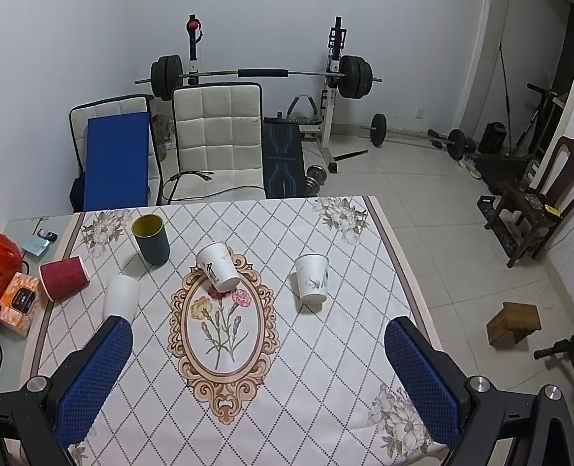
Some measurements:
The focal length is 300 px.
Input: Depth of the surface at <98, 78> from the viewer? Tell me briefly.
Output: From where the picture was taken, the surface at <98, 78> is about 1.295 metres away.
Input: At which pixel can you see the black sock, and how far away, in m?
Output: I don't see any black sock in this image.
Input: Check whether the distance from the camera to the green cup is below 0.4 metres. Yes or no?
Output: No.
